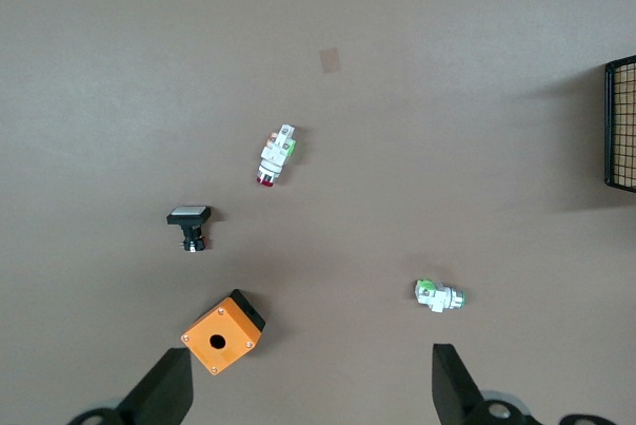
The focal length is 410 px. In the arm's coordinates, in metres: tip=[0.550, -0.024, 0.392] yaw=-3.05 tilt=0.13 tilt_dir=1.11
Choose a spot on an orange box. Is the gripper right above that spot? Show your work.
Orange box: at (225, 333)
Going straight down, the gripper lands at: (352, 188)
Offset right in the image ≈ -0.167 m
Offset up in the image ≈ -0.182 m
Image right, in the arm's axes = (cos(yaw), sin(yaw)) = (cos(-3.05), sin(-3.05)) = (-0.996, -0.091)
Image up, in the arm's axes = (-sin(yaw), cos(yaw)) = (0.091, -0.996)
Move = offset right × image right + offset up × image up = -0.167 × (-0.996, -0.091) + (-0.182) × (0.091, -0.996) = (0.150, 0.196) m
Target = tip + move = (0.550, -0.024) + (0.150, 0.196) = (0.700, 0.172) m
Length of the move = √(0.150² + 0.196²) = 0.247 m
Lined up (within 0.02 m)? 0.247 ≥ 0.02, so no
